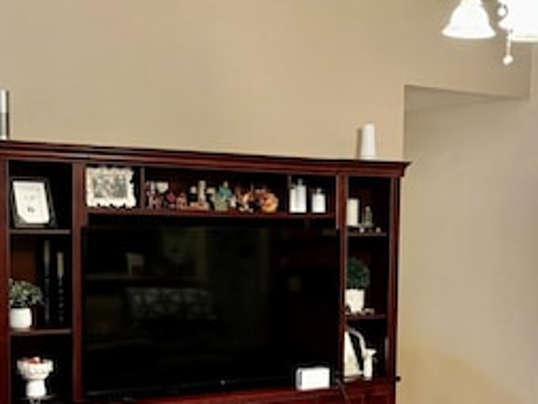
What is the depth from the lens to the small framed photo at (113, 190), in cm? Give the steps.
Edge pixels: (85, 187), (135, 187)
Real size across the view: about 25.0 cm
Apparent size = 135 - 85 = 50 px
Focal length: about 980 px
Distance from the camera = focal length * real size / apparent size = 980 * 25.0 / 50 = 490.0 cm
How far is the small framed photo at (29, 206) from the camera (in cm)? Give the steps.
Edge pixels: (32, 179), (32, 227)
Real size across the view: about 23.3 cm
Apparent size = 227 - 179 = 48 px
Distance from the camera = focal length * real size / apparent size = 980 * 23.3 / 48 = 475.7 cm
